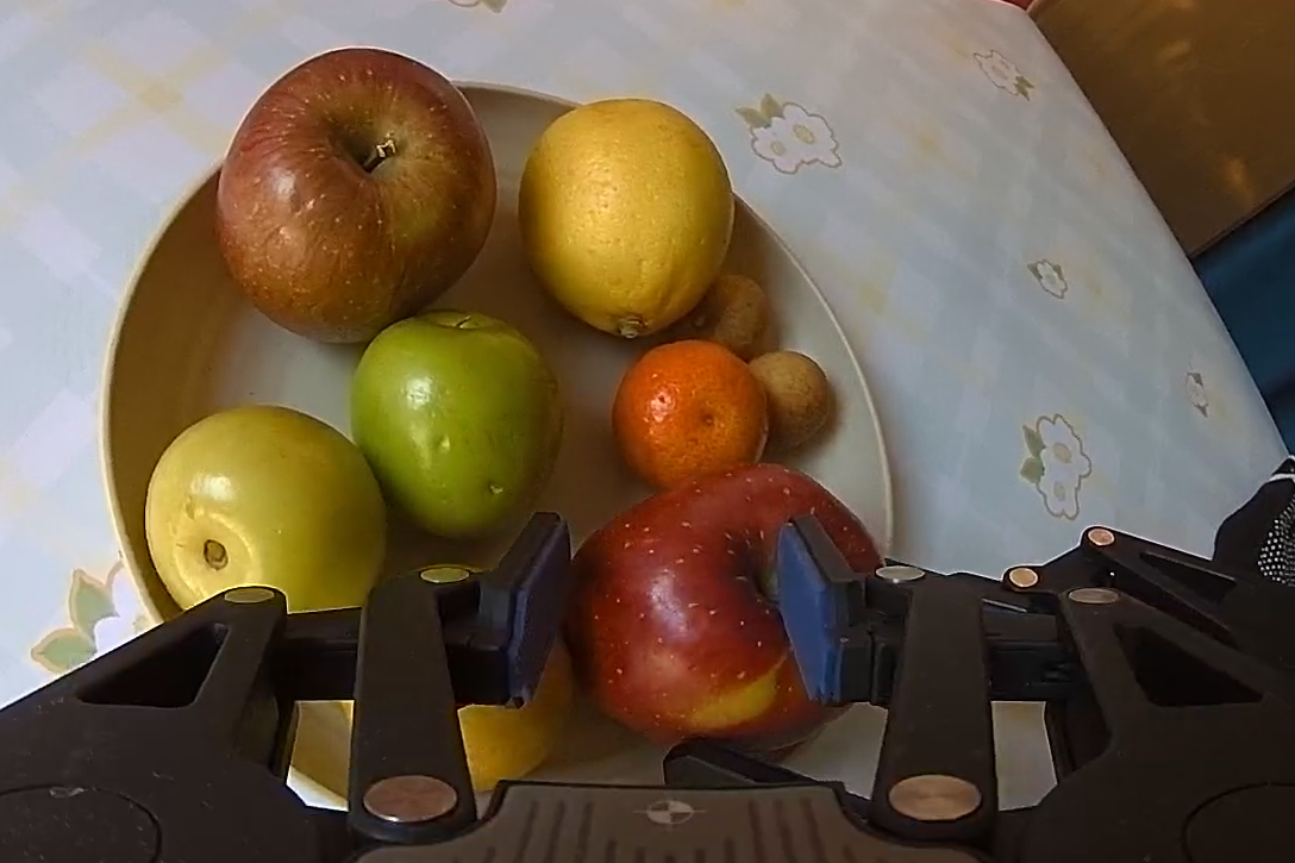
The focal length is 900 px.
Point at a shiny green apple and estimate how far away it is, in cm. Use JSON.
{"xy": [262, 495], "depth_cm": 14.1}
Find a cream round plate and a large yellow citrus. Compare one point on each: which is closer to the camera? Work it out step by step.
Cream round plate: at (196, 350), depth ≈ 17.6 cm
Large yellow citrus: at (626, 200), depth ≈ 20.8 cm
Compare the depths: 17.6 < 20.8
Closer to the camera: cream round plate
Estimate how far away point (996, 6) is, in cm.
51.9
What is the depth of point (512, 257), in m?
0.239
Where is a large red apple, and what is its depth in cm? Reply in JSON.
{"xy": [355, 205], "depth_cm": 16.6}
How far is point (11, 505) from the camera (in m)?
0.152
